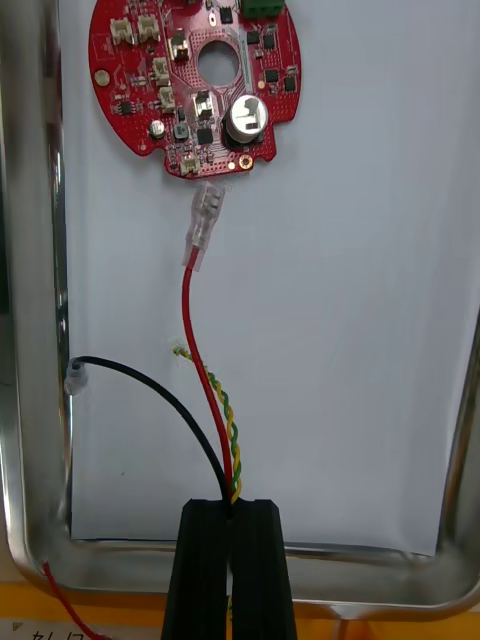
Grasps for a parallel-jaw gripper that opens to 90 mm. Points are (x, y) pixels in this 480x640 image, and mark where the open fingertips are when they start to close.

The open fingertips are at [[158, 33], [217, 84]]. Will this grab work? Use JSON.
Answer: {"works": false, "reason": "misses"}

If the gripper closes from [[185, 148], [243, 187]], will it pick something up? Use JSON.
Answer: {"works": false, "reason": "misses"}

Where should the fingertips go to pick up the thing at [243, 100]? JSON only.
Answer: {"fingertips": [[210, 91], [276, 151]]}

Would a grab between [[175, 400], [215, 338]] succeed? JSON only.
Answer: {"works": false, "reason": "blocked"}

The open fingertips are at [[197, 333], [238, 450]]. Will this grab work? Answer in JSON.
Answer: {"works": true}

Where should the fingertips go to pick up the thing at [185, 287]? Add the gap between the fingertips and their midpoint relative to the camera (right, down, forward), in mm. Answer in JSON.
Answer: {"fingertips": [[197, 338], [235, 447]], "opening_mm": 60, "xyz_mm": [-7, 37, 194]}

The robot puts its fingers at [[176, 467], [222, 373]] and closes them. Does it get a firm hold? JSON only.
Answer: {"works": false, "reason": "blocked"}

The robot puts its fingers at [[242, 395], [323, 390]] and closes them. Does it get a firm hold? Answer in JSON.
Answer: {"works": false, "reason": "misses"}

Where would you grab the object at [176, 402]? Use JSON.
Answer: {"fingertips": [[167, 429], [247, 425]]}

